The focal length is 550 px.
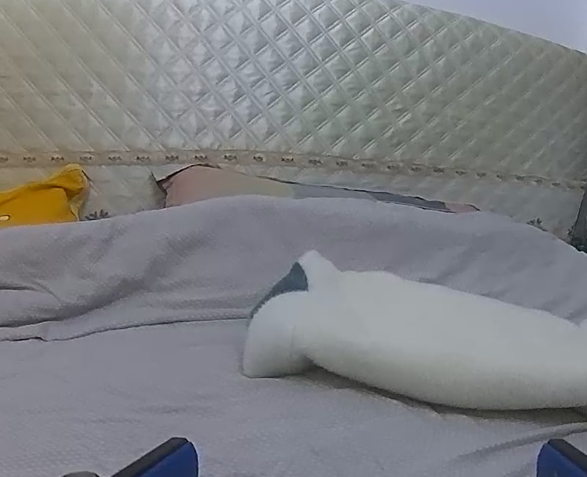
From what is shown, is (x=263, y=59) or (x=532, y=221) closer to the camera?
(x=263, y=59)

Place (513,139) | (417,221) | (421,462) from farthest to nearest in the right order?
1. (513,139)
2. (417,221)
3. (421,462)

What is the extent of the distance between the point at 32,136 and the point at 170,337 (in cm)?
57.6

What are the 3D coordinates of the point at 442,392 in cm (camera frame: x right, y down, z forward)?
(15.6, 16.2, 54.6)

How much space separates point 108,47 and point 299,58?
385mm

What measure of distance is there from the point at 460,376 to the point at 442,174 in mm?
769

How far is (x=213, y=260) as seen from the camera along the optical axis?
81.7 centimetres

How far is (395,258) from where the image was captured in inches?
34.82

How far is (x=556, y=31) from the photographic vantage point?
1.298m

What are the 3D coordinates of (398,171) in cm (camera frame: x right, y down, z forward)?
(23.0, -15.2, 120.0)

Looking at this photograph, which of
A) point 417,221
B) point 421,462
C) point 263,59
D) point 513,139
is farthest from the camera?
point 513,139

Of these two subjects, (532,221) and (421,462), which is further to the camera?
(532,221)

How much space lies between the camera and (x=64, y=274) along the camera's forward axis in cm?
73.5

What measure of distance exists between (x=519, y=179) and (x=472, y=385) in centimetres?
89.4

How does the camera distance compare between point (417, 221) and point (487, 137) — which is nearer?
point (417, 221)

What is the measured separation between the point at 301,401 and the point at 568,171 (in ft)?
3.629

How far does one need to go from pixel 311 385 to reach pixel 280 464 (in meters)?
0.145

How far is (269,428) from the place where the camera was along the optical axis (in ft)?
1.652

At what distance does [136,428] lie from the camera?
1.604 feet

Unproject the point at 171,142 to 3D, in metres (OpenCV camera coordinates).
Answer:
(-0.245, -0.193, 1.065)

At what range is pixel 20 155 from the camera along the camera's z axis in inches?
38.72

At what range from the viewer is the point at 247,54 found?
41.69 inches

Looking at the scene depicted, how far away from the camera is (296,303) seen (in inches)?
24.45
